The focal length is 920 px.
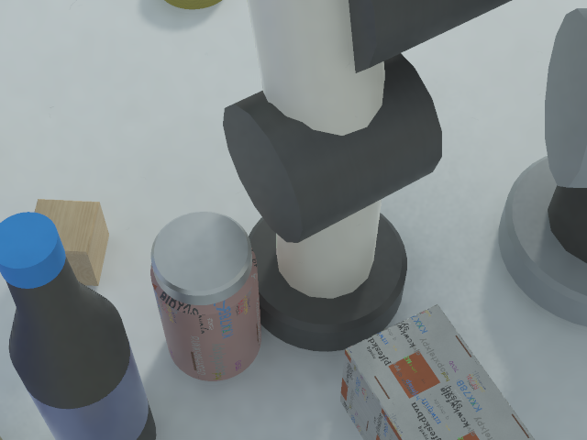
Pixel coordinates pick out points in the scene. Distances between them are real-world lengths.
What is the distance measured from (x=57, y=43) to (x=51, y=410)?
16.11 inches

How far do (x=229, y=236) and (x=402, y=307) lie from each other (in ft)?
0.537

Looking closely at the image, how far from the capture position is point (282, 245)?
23.23 inches

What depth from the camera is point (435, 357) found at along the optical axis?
1.775 ft

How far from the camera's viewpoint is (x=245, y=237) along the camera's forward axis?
541 millimetres

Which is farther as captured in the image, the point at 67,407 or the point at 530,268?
the point at 530,268

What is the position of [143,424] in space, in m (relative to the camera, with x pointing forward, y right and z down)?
(0.551, -0.090, 0.123)

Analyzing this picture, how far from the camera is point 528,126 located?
0.742m

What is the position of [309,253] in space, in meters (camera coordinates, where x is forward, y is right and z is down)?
(0.569, 0.010, 0.021)

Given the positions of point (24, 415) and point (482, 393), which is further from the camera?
point (24, 415)

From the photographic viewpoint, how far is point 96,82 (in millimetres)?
770

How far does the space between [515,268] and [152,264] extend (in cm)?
26.3

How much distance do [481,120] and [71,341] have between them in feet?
1.376

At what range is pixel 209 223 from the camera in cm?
54.7

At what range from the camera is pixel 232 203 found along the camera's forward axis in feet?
2.290

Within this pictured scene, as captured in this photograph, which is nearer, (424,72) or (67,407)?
(67,407)

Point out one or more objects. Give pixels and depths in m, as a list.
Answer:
- jar (207, 294): 0.521 m
- bottle (68, 339): 0.445 m

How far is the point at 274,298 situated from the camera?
0.611 m
